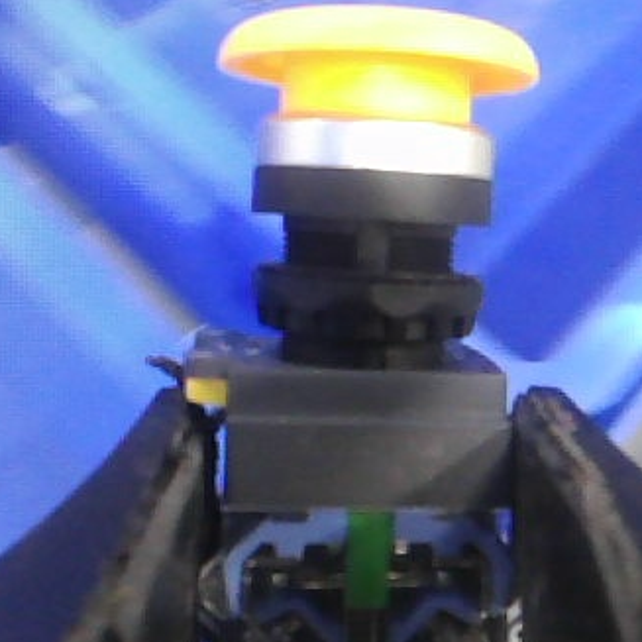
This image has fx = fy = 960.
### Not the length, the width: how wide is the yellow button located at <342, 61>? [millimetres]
That'd be about 12 mm.

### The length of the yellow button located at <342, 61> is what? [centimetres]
Estimated 3.8 cm.

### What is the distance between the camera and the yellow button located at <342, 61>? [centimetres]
Looks like 11.1 cm.

